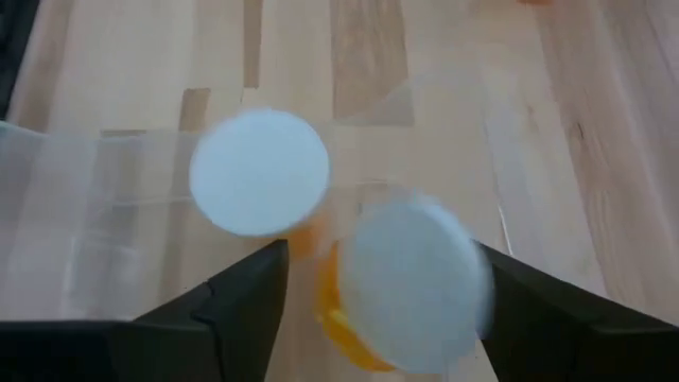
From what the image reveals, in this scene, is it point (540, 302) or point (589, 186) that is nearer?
point (540, 302)

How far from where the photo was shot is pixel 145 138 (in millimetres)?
191

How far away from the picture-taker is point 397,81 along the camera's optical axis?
0.206m

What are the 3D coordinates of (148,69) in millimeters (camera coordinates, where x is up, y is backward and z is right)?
(75, -205, -116)

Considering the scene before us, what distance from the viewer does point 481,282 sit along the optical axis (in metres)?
0.088

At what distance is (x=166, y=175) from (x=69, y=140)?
0.060 m

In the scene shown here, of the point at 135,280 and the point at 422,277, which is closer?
the point at 422,277

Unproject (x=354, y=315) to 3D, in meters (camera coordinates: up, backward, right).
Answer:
(-0.034, -0.096, 0.004)

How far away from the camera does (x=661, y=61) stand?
0.214 metres

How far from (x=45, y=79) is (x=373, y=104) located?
0.195m

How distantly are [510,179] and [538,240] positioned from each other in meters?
0.035

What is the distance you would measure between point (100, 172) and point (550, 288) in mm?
209

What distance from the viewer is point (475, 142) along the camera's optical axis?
0.195 m

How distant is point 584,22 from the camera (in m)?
0.223

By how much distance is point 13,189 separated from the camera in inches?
7.04

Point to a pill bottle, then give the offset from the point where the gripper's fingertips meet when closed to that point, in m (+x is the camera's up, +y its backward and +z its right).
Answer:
(408, 280), offset (-0.005, 0.018, 0.007)

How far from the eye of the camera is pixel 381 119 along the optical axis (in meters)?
0.198

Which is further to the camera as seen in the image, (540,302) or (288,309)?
(288,309)
